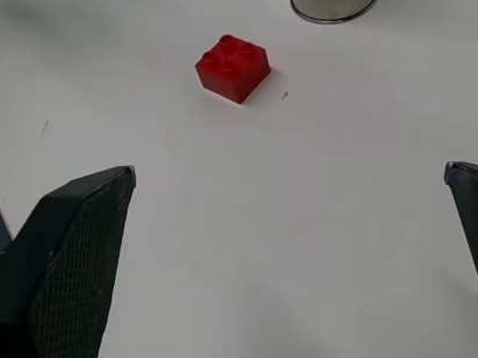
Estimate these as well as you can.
will need to grip the block, how wide is it 0.035m
depth from camera for the block 0.264m
